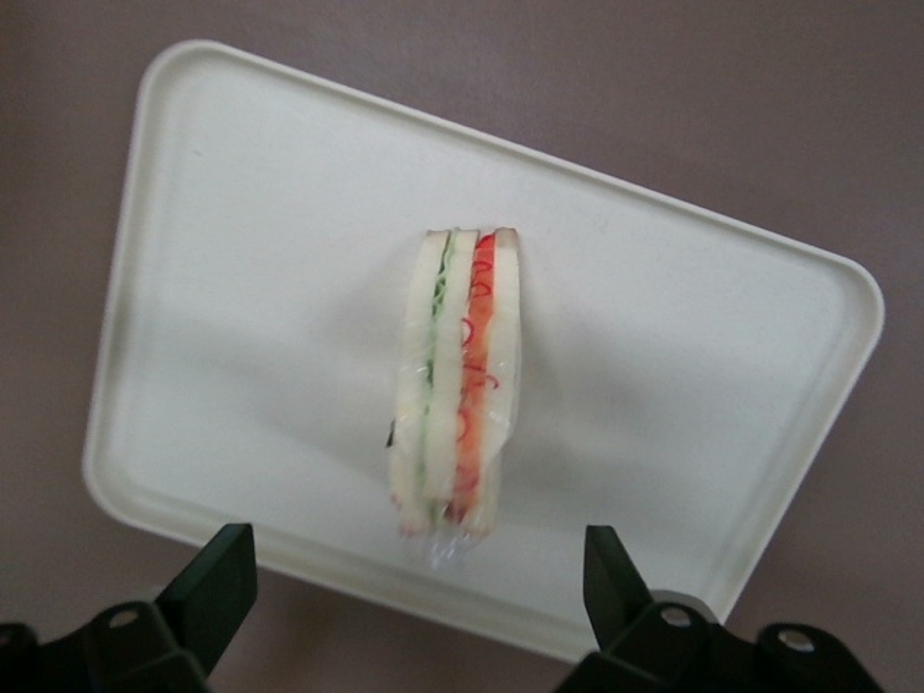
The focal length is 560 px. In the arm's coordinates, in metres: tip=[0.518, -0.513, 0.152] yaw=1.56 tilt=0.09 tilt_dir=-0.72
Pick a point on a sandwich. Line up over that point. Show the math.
Sandwich: pixel (455, 383)
Where the gripper would land: (441, 456)
Offset right in the picture: about 0.004 m
Offset up in the picture: about 0.022 m
Picture right, in the arm's axes = (cos(yaw), sin(yaw)) = (cos(1.56), sin(1.56)) = (0.011, 1.000)
Picture up, in the arm's axes = (-sin(yaw), cos(yaw)) = (-1.000, 0.011)
Move = offset right * picture right + offset up * picture up = 0.004 * (0.011, 1.000) + 0.022 * (-1.000, 0.011) = (-0.022, 0.004) m
Goal = tip + move = (0.518, -0.513) + (-0.022, 0.004) = (0.496, -0.509) m
Distance to move = sqrt((-0.022)^2 + 0.004^2) = 0.022 m
Lined up before moving (within 0.02 m)? 0.022 >= 0.02, so no
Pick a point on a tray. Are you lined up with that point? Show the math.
Tray: pixel (680, 361)
Where the gripper would land: (441, 456)
Offset right in the picture: about 0.119 m
Offset up in the picture: about 0.015 m
Picture right, in the arm's axes = (cos(yaw), sin(yaw)) = (cos(1.56), sin(1.56)) = (0.011, 1.000)
Picture up, in the arm's axes = (-sin(yaw), cos(yaw)) = (-1.000, 0.011)
Move = offset right * picture right + offset up * picture up = 0.119 * (0.011, 1.000) + 0.015 * (-1.000, 0.011) = (-0.014, 0.119) m
Goal = tip + move = (0.518, -0.513) + (-0.014, 0.119) = (0.504, -0.394) m
Distance to move = sqrt((-0.014)^2 + 0.119^2) = 0.120 m
Lined up (within 0.02 m)? 0.120 >= 0.02, so no
